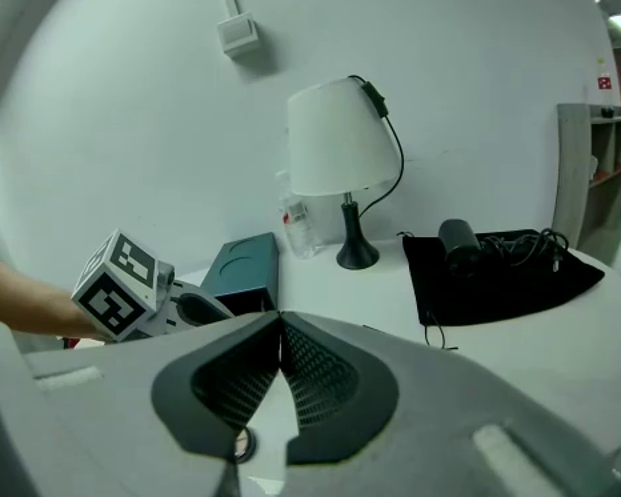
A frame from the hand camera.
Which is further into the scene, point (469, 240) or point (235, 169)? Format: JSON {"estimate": "point (235, 169)"}
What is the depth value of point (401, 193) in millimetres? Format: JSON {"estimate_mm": 502}
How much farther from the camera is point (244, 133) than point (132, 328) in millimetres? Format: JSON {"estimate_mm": 279}
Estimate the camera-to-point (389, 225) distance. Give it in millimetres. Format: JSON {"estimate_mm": 543}
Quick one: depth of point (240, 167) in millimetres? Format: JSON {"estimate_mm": 463}
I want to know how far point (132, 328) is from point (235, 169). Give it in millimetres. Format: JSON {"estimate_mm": 429}
